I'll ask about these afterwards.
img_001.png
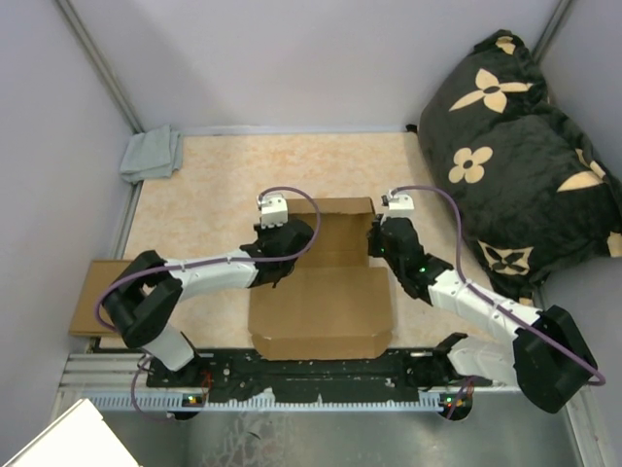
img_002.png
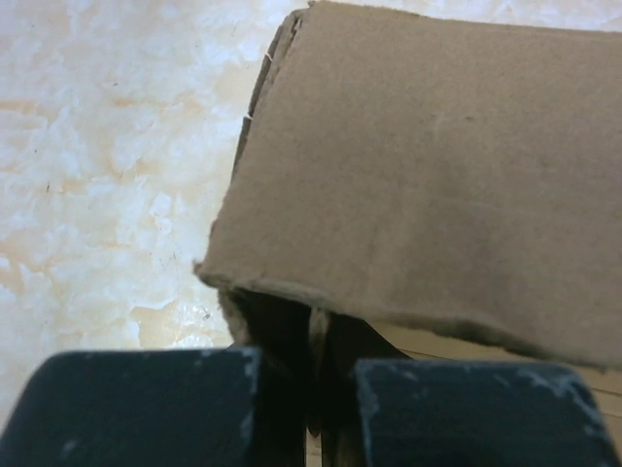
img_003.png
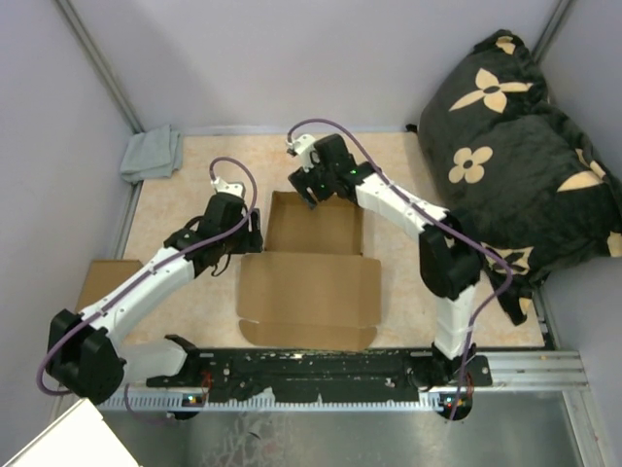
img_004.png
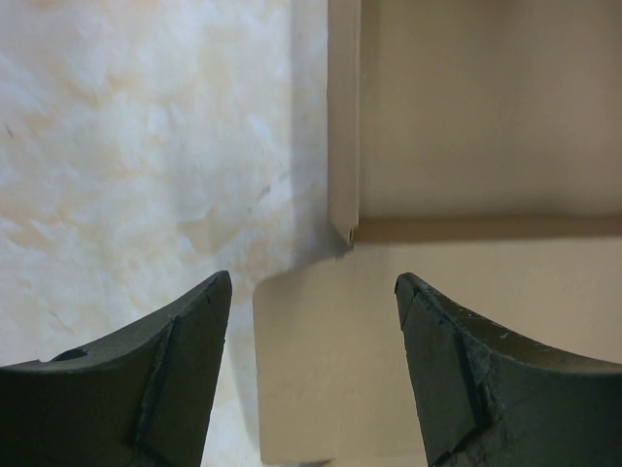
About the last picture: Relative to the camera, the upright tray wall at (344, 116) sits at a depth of 25 cm.
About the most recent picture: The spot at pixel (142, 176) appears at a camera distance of 25 cm.
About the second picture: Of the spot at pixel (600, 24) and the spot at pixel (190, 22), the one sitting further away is the spot at pixel (190, 22).
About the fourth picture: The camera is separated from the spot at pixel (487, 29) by 27 cm.
